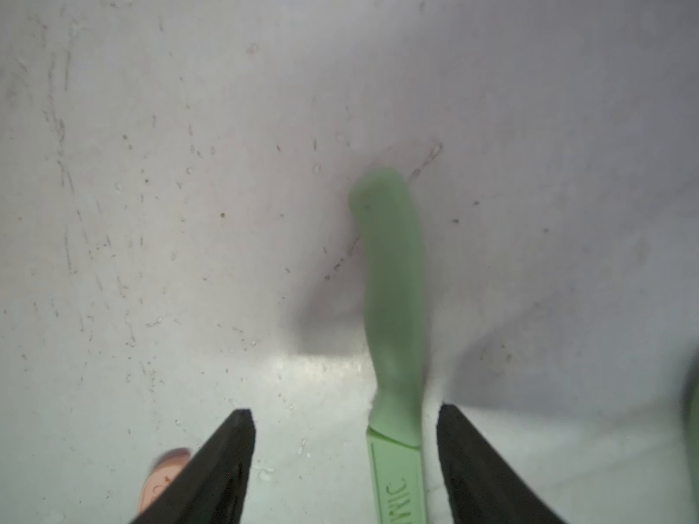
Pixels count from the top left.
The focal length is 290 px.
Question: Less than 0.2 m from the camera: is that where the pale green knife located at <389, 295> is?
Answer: yep

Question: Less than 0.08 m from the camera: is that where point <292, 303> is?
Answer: nope

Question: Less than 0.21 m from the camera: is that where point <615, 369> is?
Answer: yep

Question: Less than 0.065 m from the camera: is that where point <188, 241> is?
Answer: nope

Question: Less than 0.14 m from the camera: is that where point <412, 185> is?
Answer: yep

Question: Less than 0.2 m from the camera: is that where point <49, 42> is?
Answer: yep

